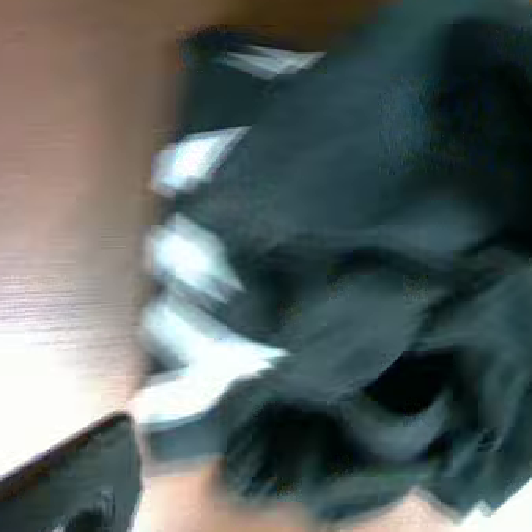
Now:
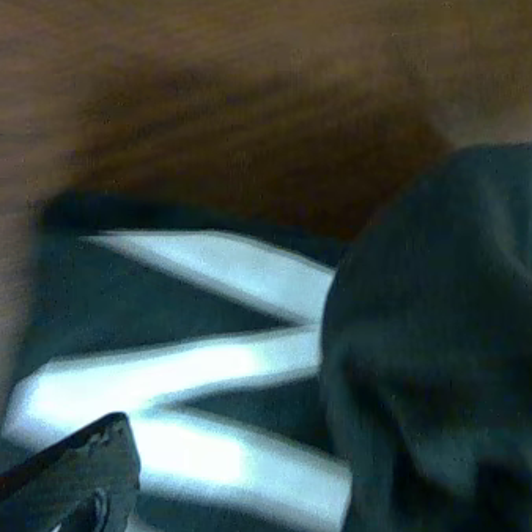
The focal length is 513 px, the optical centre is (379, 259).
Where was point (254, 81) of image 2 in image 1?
out of view
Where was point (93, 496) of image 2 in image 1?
on the gripper
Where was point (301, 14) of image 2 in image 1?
out of view
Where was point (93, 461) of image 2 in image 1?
on the gripper
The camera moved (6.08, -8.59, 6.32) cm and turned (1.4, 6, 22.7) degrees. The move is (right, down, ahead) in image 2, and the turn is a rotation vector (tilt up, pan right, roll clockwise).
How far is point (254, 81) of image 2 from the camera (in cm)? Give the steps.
Same point in image 1: out of view, so can't triangulate
Estimated depth ≈ 15.2 cm
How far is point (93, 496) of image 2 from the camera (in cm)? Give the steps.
Same point in image 1: it moves with the camera, so can't triangulate
Estimated depth ≈ 8.1 cm
